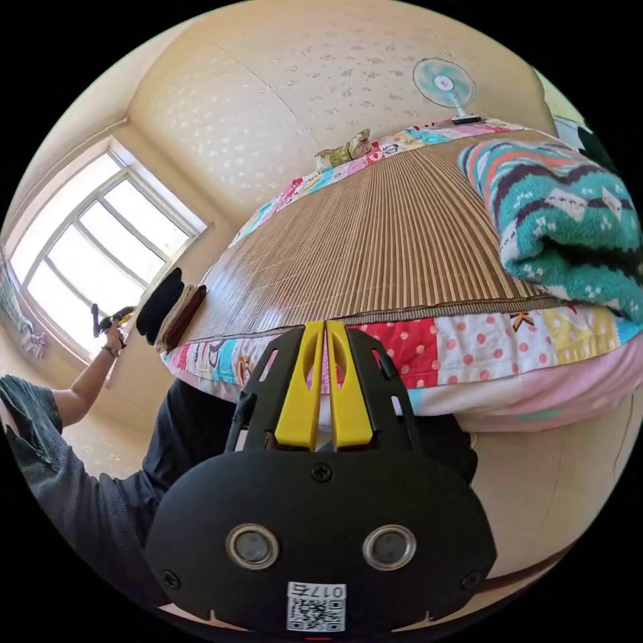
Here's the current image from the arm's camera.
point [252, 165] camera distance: 1.38 meters.
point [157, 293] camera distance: 0.81 meters.
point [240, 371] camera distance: 0.39 meters.
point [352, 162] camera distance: 0.95 meters.
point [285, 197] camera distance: 1.30 meters.
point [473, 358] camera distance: 0.15 meters.
